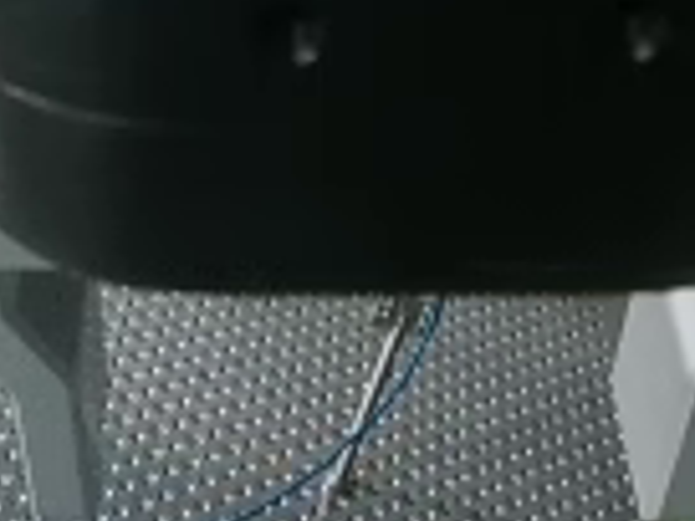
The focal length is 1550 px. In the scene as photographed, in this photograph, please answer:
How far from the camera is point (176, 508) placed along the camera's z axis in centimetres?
76.3

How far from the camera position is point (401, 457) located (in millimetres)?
855

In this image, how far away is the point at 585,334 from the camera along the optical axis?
1.02 metres

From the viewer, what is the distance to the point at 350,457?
810mm

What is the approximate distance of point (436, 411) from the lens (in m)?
0.90

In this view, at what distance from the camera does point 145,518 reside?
0.75m

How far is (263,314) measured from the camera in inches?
36.67

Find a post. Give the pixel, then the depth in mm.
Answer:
(385, 370), 777 mm

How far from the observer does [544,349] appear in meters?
0.99
